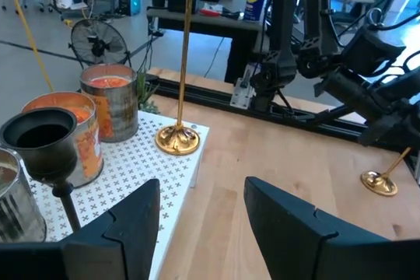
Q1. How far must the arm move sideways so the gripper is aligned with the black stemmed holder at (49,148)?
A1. left by 64 millimetres

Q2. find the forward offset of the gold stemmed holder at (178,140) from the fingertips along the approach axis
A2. about 240 millimetres

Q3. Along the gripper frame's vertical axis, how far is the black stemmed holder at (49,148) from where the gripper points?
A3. up by 17 millimetres

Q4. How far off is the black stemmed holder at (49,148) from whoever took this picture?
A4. about 106 millimetres

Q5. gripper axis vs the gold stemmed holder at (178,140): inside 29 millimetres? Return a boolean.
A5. false

